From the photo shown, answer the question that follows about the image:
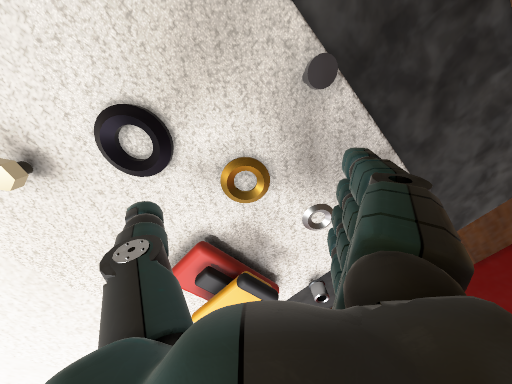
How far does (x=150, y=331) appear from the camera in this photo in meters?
0.07

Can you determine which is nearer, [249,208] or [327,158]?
[327,158]

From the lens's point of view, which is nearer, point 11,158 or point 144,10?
point 144,10

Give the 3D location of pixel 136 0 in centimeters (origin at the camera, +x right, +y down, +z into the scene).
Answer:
(-10.8, -17.4, 16.4)

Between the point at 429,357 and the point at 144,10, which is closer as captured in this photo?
the point at 429,357

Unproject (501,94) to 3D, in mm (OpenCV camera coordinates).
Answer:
(319, -127, 235)

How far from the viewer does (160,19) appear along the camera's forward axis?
17.1 centimetres

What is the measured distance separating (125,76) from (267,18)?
0.16m

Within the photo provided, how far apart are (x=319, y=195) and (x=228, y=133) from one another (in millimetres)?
157

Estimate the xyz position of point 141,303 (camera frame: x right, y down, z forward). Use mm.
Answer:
(-48, 47, 76)

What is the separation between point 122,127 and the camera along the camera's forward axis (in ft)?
0.69

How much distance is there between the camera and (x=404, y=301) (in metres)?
0.04

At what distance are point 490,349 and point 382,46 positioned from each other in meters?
0.28

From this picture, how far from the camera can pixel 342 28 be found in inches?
7.64

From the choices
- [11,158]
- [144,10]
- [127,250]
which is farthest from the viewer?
[11,158]

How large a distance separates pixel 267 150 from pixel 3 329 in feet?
2.06

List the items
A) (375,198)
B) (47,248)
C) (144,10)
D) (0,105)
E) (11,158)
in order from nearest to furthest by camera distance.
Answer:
(375,198) < (144,10) < (0,105) < (11,158) < (47,248)

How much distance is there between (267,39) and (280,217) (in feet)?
0.72

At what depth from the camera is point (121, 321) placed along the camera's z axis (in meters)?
0.07

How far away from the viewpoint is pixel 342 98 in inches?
8.35

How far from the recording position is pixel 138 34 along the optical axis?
6.88 inches

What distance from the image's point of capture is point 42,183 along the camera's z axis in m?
0.23

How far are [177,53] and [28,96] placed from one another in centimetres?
16.6
